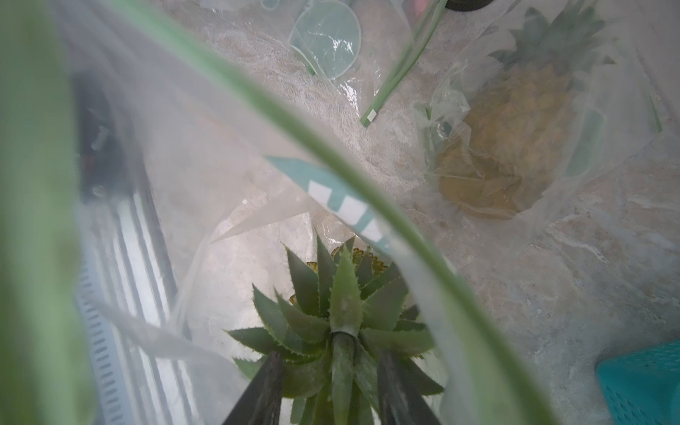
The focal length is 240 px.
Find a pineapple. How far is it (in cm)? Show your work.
Position in the image: (497, 174)
Endpoints: (485, 85), (569, 128)
Span in pixels = √((569 − 485)² + (128 − 85)²) = 94 px
Physical span ≈ 8.9 cm
Distance = focal length × physical span / span in pixels = 240 × 8.9 / 94 = 22.7 cm
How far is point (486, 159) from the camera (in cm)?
22.9
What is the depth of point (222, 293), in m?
0.339
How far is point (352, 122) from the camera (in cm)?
35.2
